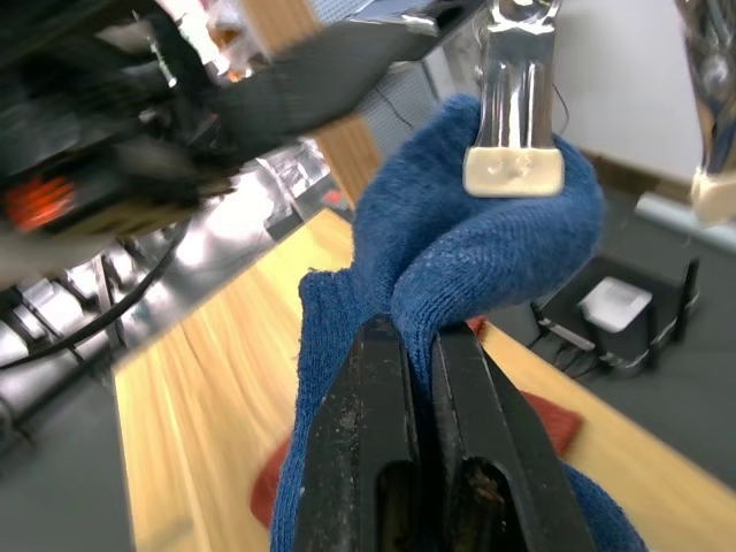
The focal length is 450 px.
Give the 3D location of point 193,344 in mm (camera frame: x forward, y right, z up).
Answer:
(469, -183, -76)

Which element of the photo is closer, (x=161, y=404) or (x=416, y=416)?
(x=416, y=416)

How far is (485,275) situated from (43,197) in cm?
9.8

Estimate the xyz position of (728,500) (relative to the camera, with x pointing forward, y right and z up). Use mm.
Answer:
(213, 173, -110)

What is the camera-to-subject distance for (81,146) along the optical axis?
0.318 ft

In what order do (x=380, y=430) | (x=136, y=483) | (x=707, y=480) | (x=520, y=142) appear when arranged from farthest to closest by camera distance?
1. (x=136, y=483)
2. (x=707, y=480)
3. (x=520, y=142)
4. (x=380, y=430)

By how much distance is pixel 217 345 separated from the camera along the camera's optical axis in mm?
451

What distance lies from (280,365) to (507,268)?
34.0cm

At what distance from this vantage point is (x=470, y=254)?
0.275 ft

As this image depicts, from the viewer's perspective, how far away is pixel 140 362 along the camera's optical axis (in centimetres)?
47.6

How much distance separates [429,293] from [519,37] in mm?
61

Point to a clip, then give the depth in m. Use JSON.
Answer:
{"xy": [513, 108], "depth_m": 0.099}

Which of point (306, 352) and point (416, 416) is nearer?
point (416, 416)

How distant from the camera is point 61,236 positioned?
0.109 metres

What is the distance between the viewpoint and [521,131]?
0.099m

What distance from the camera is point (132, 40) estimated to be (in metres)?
0.114

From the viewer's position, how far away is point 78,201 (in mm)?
100

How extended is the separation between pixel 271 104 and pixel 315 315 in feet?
0.192
